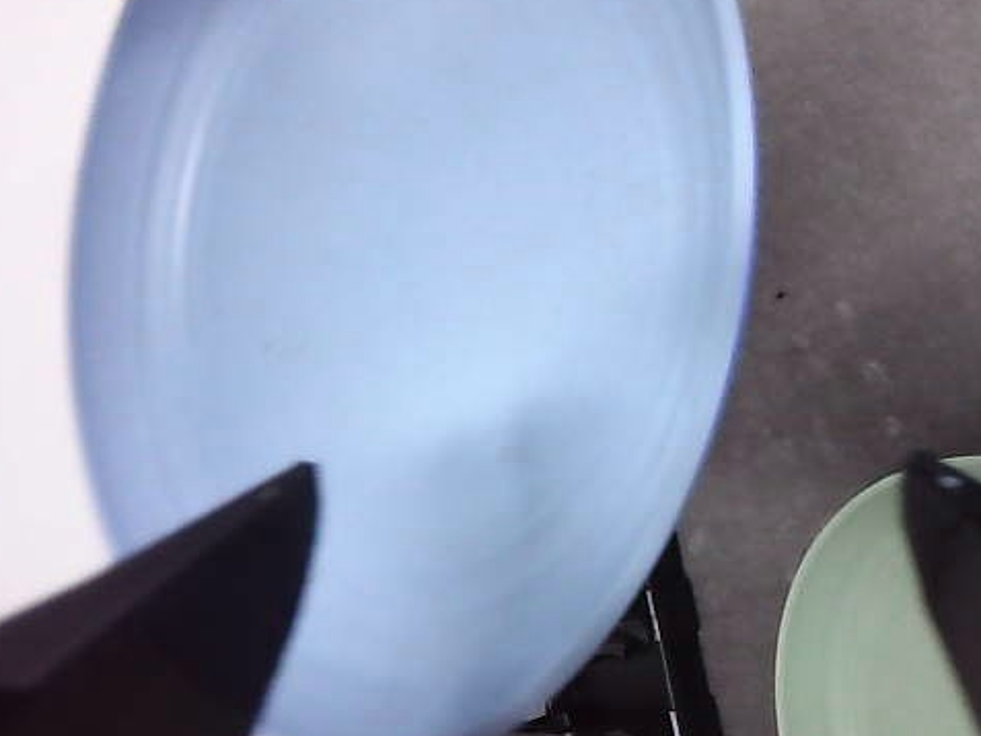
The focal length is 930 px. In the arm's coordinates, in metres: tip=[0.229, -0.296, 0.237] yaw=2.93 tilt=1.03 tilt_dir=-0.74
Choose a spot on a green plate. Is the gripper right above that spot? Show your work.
Green plate: at (870, 704)
Going straight down, the gripper lands at: (636, 486)
Gap right in the picture ≈ -0.133 m (as if seen from straight overhead; perspective puts the point's pixel right of the landing spot)
Gap up in the picture ≈ -0.105 m
Picture right, in the arm's axes = (cos(yaw), sin(yaw)) = (cos(2.93), sin(2.93)) = (-0.978, 0.210)
Picture up, in the arm's axes = (-sin(yaw), cos(yaw)) = (-0.210, -0.978)
Move = gap right × picture right + gap up × picture up = -0.133 × (-0.978, 0.210) + (-0.105) × (-0.210, -0.978) = (0.152, 0.075) m
New position = tip + move = (0.229, -0.296) + (0.152, 0.075) = (0.381, -0.221) m
Length of the move = √(0.152² + 0.075²) = 0.169 m
Lined up (within 0.02 m)? 0.169 ≥ 0.02, so no
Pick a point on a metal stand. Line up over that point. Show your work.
Metal stand: at (632, 724)
Going straight down, the gripper lands at: (636, 486)
Gap right in the picture ≈ -0.255 m
Gap up in the picture ≈ -0.144 m
Picture right, in the arm's axes = (cos(yaw), sin(yaw)) = (cos(2.93), sin(2.93)) = (-0.978, 0.210)
Picture up, in the arm's axes = (-sin(yaw), cos(yaw)) = (-0.210, -0.978)
Move = gap right × picture right + gap up × picture up = -0.255 × (-0.978, 0.210) + (-0.144) × (-0.210, -0.978) = (0.280, 0.087) m
New position = tip + move = (0.229, -0.296) + (0.280, 0.087) = (0.509, -0.209) m
Length of the move = √(0.280² + 0.087²) = 0.293 m
Lined up to begin with (within 0.02 m)? 0.293 ≥ 0.02, so no
